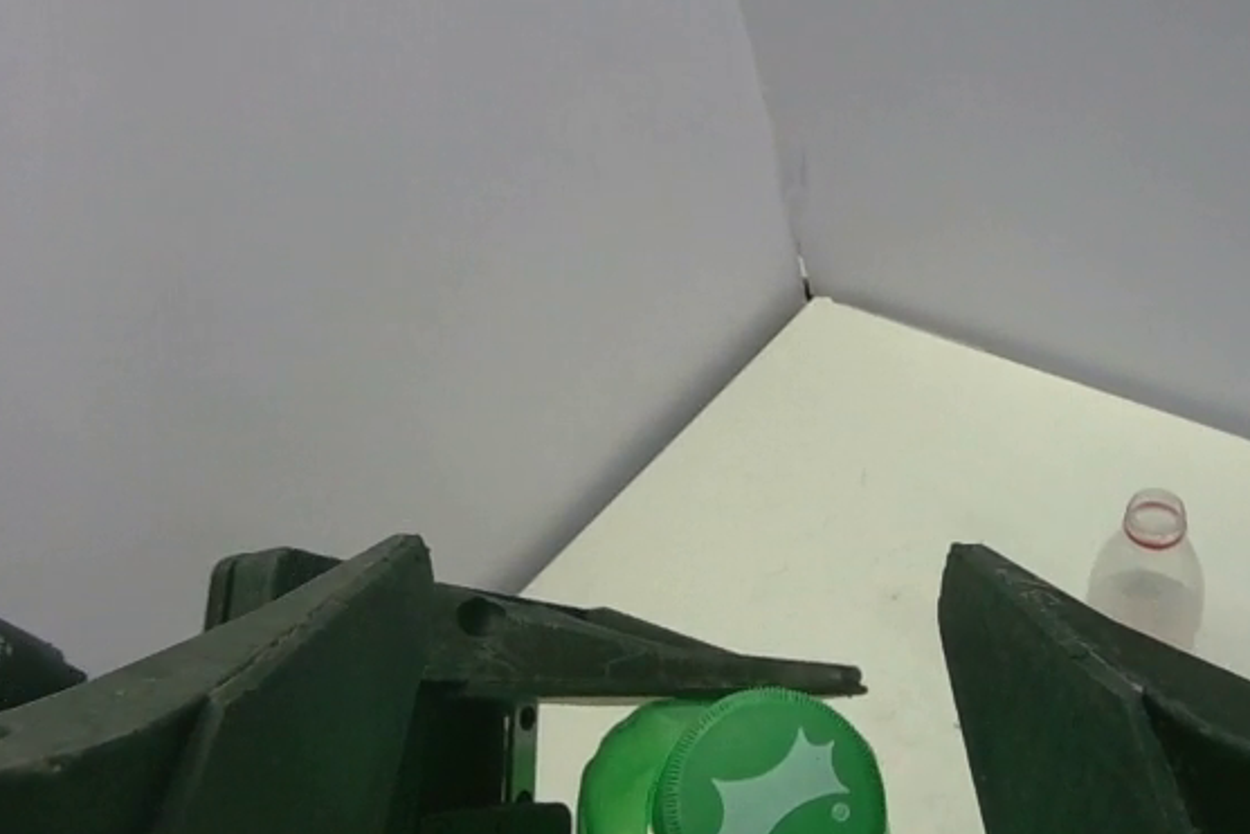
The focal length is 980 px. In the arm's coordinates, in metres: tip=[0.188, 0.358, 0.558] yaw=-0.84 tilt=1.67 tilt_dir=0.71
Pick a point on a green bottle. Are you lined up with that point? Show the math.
Green bottle: at (731, 801)
Going straight down, the gripper lands: below the picture
Error right in the picture ~ 0.006 m
Error up in the picture ~ -0.041 m, after correcting for the viewing angle (in raw pixels, the point is above the landing spot)
Picture right, in the arm's axes = (cos(yaw), sin(yaw)) = (cos(-0.84), sin(-0.84)) = (0.667, -0.745)
Picture up, in the arm's axes = (-sin(yaw), cos(yaw)) = (0.745, 0.667)
Move = error right * picture right + error up * picture up = 0.006 * (0.667, -0.745) + (-0.041) * (0.745, 0.667) = (-0.027, -0.032) m
Target = tip + move = (0.188, 0.358) + (-0.027, -0.032) = (0.161, 0.326) m
Distance to move = sqrt((-0.027)**2 + (-0.032)**2) = 0.042 m
Lined up (within 0.02 m)? 0.042 >= 0.02, so no
